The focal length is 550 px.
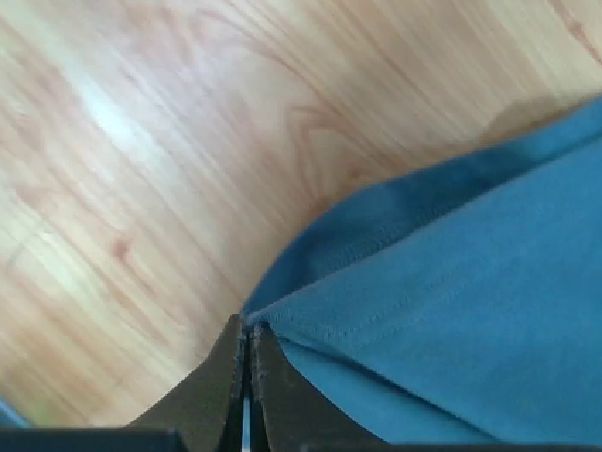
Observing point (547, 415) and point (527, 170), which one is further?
point (547, 415)

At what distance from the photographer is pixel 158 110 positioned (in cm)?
18.5

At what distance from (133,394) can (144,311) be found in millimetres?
39

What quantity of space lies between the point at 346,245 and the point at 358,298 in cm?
2.0

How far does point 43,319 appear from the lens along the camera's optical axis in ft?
0.673

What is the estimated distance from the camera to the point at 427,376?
20.9 centimetres

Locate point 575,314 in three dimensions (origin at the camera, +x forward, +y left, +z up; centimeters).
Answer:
(20.7, -9.9, -3.2)

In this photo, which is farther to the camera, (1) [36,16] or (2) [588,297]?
(2) [588,297]

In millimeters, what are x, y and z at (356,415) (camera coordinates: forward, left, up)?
(209, -21, -73)

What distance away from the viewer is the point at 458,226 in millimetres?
195

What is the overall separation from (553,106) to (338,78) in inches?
2.81

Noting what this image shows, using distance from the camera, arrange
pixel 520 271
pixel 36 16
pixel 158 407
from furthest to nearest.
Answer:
pixel 520 271 → pixel 36 16 → pixel 158 407

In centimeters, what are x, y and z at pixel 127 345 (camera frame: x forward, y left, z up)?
(21.0, 6.8, -4.7)

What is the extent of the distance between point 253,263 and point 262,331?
0.066 m

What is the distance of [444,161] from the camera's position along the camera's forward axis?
193 millimetres

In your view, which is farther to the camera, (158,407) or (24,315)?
(24,315)

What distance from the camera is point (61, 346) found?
0.209 meters

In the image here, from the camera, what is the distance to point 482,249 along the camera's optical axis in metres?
0.198

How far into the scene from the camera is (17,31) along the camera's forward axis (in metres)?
0.176

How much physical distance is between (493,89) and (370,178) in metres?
0.048

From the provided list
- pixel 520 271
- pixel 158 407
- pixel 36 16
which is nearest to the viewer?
pixel 158 407

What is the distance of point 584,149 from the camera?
19.1 cm
